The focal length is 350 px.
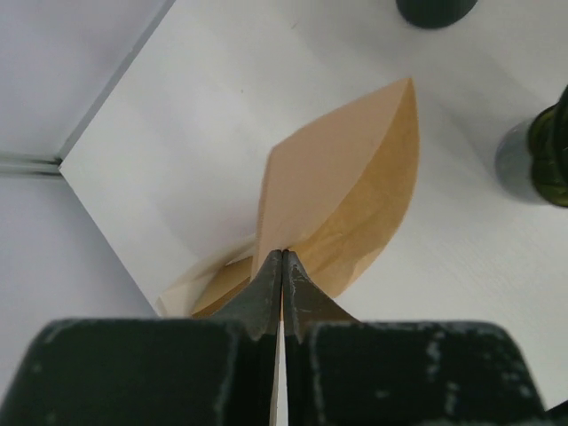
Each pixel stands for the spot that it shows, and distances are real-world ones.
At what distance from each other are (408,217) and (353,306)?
0.130 meters

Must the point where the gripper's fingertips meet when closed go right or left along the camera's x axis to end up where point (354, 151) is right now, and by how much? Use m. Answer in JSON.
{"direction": "right", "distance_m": 0.031}

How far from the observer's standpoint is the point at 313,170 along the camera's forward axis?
16.6 centimetres

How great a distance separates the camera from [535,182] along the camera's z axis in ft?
0.837

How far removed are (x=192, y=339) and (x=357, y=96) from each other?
0.428m

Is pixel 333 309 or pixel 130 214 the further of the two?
pixel 130 214

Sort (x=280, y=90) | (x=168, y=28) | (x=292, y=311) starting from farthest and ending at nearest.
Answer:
(x=168, y=28) > (x=280, y=90) > (x=292, y=311)

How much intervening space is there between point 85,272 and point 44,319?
0.103 m

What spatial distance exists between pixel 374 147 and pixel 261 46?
1.255ft

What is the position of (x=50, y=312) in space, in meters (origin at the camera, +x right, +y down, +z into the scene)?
(-0.327, 0.134, 0.473)

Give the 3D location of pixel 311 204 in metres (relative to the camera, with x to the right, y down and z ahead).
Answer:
(0.011, -0.005, 0.154)

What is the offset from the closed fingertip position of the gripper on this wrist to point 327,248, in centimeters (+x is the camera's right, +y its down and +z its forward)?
(2.0, -0.4, 0.1)

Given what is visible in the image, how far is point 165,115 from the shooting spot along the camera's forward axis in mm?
526

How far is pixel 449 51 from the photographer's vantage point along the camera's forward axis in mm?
381

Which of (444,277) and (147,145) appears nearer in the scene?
(444,277)

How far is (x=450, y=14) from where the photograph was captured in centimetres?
36.6

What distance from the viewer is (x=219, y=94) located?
0.491 meters

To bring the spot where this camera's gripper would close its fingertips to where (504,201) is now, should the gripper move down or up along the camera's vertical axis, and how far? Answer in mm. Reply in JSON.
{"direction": "up", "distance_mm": 33}

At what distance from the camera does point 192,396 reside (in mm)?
30

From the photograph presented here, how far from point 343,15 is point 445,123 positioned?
183mm

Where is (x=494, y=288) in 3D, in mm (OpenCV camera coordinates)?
(229, 80, 378)

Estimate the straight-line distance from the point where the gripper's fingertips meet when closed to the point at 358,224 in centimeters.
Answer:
3.6

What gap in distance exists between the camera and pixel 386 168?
0.483 ft

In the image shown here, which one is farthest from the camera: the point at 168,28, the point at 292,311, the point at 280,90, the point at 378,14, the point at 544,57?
the point at 168,28

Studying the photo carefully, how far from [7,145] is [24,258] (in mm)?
198

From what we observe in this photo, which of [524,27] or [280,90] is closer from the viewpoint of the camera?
[524,27]

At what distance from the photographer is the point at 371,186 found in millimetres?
147
